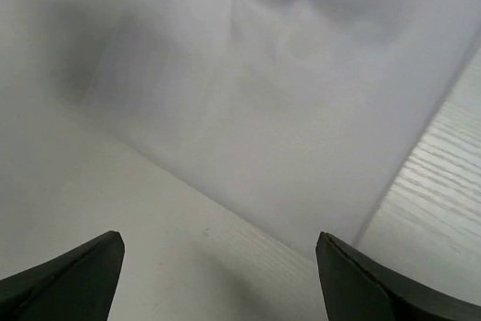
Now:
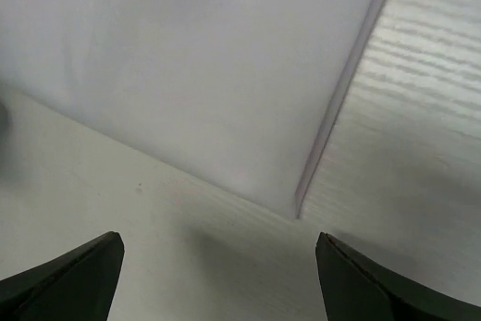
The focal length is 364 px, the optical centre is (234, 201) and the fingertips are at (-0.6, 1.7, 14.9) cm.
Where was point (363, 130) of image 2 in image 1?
[398, 217]
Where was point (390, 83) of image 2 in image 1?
[422, 188]
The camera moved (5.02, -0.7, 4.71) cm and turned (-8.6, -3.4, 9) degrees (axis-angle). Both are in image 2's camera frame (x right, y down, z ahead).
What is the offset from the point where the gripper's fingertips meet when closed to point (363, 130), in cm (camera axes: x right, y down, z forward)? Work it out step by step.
In image 1: (398, 217)
Lens distortion: small
Corrected for the turn = (398, 217) rotated by (8.6, 3.4, -9) degrees = (423, 133)
Parallax in x = 423 - 363 = 60 px
Pixels from centre = 423 - 234 = 189 px
Depth = (focal length * move right - pixels from centre * move ahead) / parallax = (364 * 5.02 - 189 * 4.71) / 60 = (1827.28 - 890.19) / 60 = 937.09 / 60 = 15.6 cm
Right of the camera = (x - centre x) * depth / focal length = (363 - 234) * 15.6 / 364 = 5.5 cm
Down from the camera = (y - centre y) * depth / focal length = (130 - 201) * 15.6 / 364 = -3.0 cm
From the fingertips = (right, down, depth) - fingertips = (5.5, -3.0, 15.6) - (-0.6, 1.7, 14.9) = (6.1, -4.7, 0.7) cm
Would the fingertips close on that exact spot? no
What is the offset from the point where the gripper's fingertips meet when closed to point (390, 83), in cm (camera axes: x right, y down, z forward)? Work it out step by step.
In image 1: (422, 188)
Lens distortion: small
Corrected for the turn = (422, 188) rotated by (8.6, 3.4, -9) degrees = (446, 98)
Parallax in x = 446 - 390 = 56 px
Pixels from centre = 446 - 234 = 212 px
Depth = (focal length * move right - pixels from centre * move ahead) / parallax = (364 * 5.02 - 212 * 4.71) / 56 = (1827.28 - 998.52) / 56 = 828.76 / 56 = 14.8 cm
Right of the camera = (x - centre x) * depth / focal length = (390 - 234) * 14.8 / 364 = 6.3 cm
Down from the camera = (y - centre y) * depth / focal length = (83 - 201) * 14.8 / 364 = -4.8 cm
From the fingertips = (right, down, depth) - fingertips = (6.3, -4.8, 14.8) - (-0.6, 1.7, 14.9) = (6.9, -6.5, -0.1) cm
Would the fingertips close on that exact spot? no
